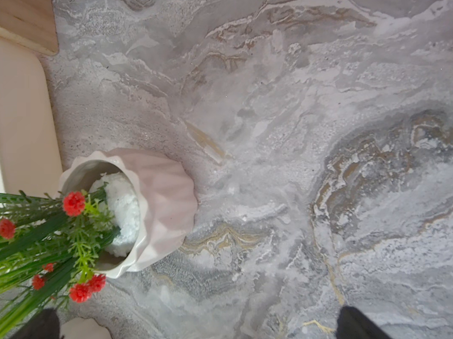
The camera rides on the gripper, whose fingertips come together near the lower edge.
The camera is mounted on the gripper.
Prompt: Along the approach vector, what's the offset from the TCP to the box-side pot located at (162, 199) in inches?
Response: 4.4

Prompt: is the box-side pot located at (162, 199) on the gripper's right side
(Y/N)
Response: N

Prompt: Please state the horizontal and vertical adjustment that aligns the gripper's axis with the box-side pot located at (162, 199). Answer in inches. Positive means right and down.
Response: (-1.0, 1.1)

